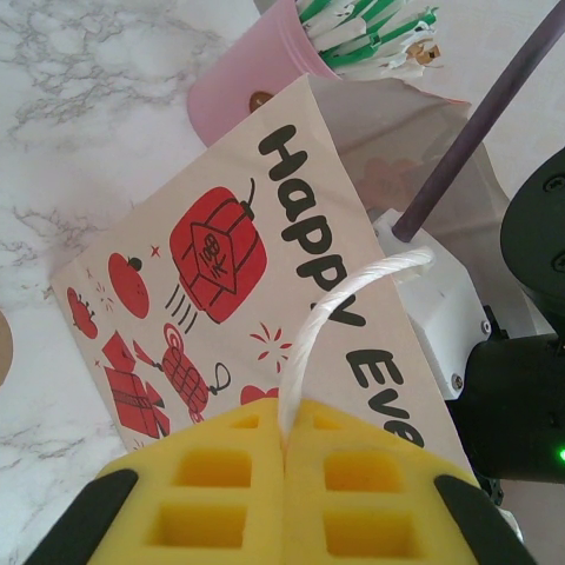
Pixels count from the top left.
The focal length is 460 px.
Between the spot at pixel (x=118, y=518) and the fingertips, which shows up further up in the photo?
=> the fingertips
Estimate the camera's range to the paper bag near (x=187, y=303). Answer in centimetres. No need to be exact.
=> 21 cm
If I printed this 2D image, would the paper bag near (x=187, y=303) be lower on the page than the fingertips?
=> no
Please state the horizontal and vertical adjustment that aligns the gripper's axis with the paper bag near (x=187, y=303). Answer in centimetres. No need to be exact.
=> left 5 cm and down 4 cm
